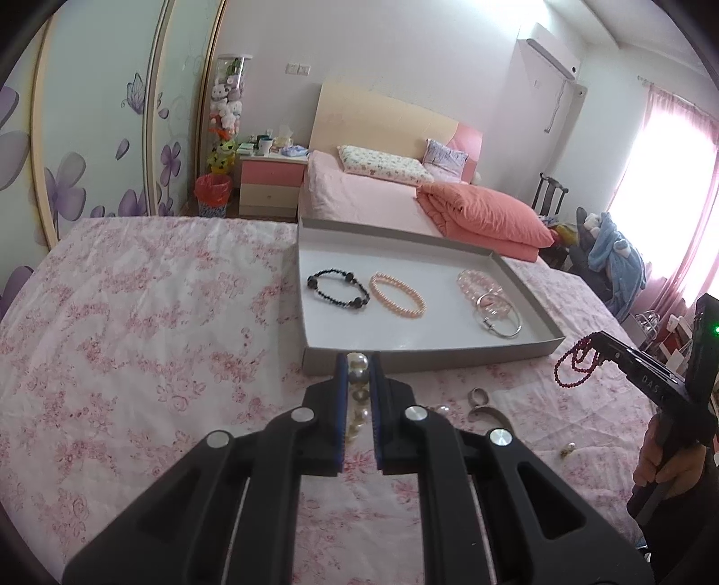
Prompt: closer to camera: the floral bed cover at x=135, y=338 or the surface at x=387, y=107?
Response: That's the floral bed cover at x=135, y=338.

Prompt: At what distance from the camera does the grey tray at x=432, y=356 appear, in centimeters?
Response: The grey tray at x=432, y=356 sits about 22 cm away.

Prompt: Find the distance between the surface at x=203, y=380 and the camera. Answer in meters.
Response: I'd estimate 0.18 m.

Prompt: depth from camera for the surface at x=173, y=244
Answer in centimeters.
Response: Estimated at 29 cm.

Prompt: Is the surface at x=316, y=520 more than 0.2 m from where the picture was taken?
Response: no

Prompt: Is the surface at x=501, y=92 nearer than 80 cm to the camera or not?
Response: no

